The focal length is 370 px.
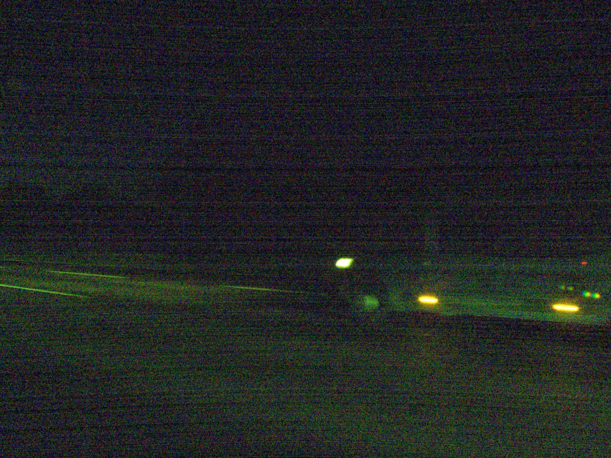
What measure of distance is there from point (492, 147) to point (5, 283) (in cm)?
2009

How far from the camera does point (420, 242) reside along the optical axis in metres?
6.54

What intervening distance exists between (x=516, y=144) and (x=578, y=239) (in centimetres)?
1221

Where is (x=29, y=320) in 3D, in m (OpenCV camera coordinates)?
(-5.27, 1.68, 7.03)

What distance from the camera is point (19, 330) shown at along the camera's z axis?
20.3 feet

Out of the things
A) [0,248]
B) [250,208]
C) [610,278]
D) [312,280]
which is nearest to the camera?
[610,278]

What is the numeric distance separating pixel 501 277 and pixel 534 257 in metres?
0.52

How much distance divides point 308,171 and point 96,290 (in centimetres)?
1131

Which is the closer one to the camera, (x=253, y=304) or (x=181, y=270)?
(x=253, y=304)

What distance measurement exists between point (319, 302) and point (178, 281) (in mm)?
7049

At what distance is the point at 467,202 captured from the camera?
625 centimetres

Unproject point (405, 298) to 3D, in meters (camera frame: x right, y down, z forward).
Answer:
(1.76, 1.19, 6.63)

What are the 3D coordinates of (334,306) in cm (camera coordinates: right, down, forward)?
(69, 175, 880)

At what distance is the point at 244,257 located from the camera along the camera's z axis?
61.7 ft

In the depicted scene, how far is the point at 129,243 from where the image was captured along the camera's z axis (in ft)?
96.2

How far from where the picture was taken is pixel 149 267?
21040 mm

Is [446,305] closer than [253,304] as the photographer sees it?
Yes

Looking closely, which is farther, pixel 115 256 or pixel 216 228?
pixel 216 228

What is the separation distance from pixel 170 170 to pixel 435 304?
20.4 meters

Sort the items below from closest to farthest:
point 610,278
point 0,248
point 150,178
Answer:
point 610,278
point 150,178
point 0,248

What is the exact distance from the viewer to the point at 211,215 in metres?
21.2

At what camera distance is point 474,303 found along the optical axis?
603cm

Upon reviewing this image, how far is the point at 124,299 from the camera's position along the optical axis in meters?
9.63
